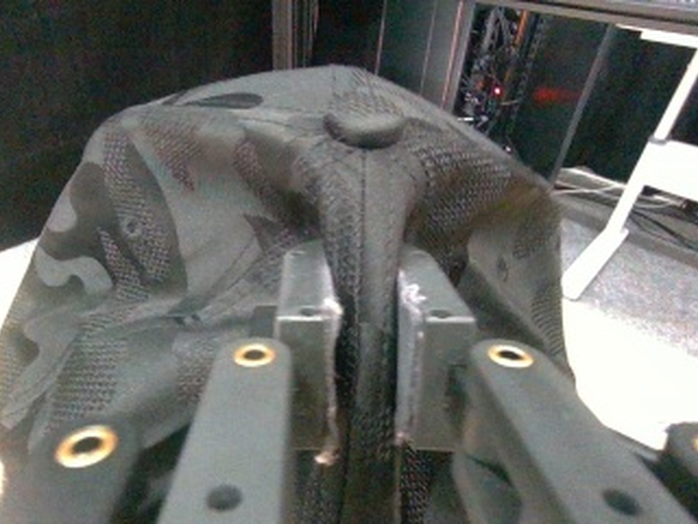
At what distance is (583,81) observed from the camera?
1462mm

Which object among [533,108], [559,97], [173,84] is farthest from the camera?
[533,108]

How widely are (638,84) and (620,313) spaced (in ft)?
3.18

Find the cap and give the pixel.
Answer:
(282, 219)

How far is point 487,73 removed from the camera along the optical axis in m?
1.81

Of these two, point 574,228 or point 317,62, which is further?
point 574,228

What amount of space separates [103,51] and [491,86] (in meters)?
1.38

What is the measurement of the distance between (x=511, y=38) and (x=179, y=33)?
3.904 ft

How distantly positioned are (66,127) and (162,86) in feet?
1.03

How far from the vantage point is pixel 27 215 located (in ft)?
4.02

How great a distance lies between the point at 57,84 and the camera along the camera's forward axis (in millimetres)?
1135

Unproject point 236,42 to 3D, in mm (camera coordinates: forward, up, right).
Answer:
(1497, 708, -363)

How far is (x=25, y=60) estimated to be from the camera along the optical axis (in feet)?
3.44

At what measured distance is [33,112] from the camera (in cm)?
111.8

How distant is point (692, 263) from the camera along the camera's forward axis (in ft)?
5.49

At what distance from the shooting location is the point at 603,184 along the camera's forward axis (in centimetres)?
208.7

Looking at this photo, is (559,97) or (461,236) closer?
(461,236)

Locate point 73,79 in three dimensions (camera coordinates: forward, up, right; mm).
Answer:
(1159, 472, -712)
